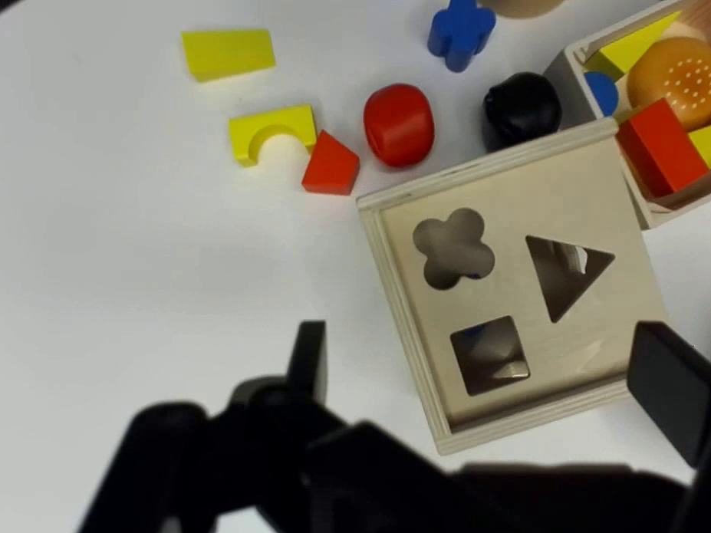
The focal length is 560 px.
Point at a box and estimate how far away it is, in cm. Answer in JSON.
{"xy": [508, 246], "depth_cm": 29.6}
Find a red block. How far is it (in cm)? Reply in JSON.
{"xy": [658, 146], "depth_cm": 38.2}
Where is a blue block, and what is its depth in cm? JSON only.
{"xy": [600, 83], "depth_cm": 39.3}
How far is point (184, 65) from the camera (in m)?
0.430
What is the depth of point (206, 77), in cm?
42.2
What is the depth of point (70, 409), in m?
0.431
